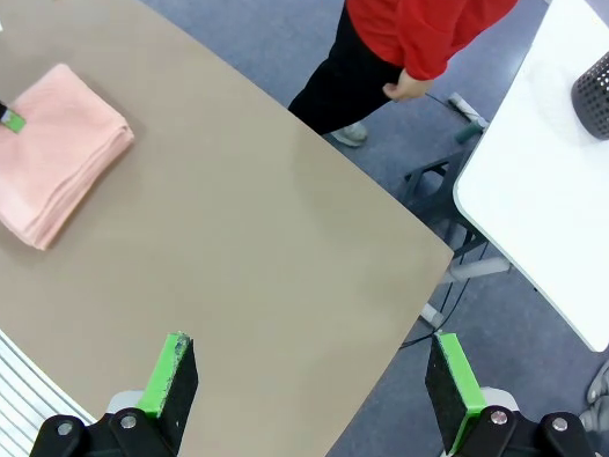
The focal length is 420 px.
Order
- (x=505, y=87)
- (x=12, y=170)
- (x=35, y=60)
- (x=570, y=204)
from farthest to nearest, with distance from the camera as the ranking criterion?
1. (x=505, y=87)
2. (x=570, y=204)
3. (x=35, y=60)
4. (x=12, y=170)

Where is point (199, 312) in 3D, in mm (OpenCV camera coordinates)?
(-159, 129, 616)

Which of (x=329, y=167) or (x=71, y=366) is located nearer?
(x=71, y=366)

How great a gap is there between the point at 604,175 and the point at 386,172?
0.955 meters

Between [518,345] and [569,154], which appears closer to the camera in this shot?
[569,154]

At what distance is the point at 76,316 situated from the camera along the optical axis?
56.3cm

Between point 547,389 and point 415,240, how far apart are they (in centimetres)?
166.5

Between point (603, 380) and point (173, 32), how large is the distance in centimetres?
256.2

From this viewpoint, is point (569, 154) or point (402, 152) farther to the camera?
point (402, 152)

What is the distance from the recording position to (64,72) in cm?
57.5

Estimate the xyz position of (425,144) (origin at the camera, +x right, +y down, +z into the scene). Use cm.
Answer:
(56.6, -39.6, 188.0)

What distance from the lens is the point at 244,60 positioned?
1.725m

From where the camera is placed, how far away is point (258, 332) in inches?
24.89

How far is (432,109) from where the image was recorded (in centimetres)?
194.3

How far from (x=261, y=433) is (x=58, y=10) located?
87.1 cm

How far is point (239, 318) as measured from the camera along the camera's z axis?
0.629 m

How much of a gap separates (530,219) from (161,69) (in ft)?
2.674

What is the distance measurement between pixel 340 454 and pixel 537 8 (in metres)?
3.118

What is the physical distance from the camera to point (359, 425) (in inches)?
60.00

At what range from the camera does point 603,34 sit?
1174mm

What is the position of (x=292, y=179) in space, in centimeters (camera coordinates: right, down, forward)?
(-2.0, -8.2, 70.1)

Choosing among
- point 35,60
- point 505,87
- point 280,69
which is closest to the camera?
point 35,60

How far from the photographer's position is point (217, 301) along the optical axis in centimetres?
62.6
